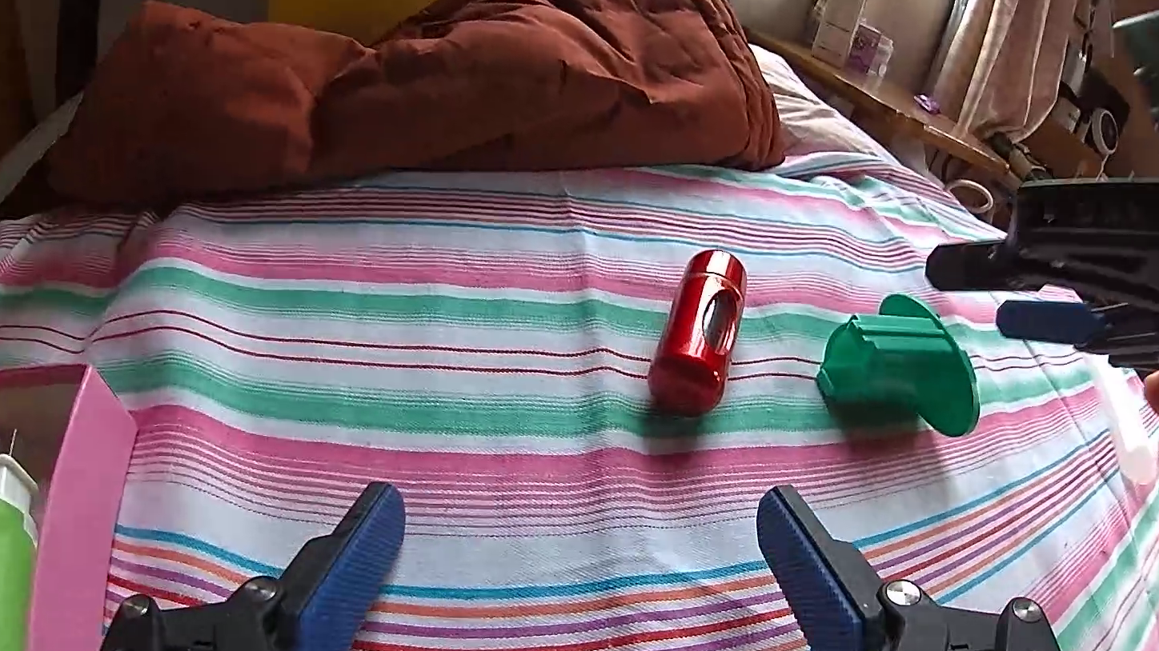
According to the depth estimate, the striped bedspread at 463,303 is seventeen centimetres from the camera.
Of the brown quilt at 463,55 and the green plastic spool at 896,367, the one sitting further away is the brown quilt.
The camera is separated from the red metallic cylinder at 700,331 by fifteen centimetres.
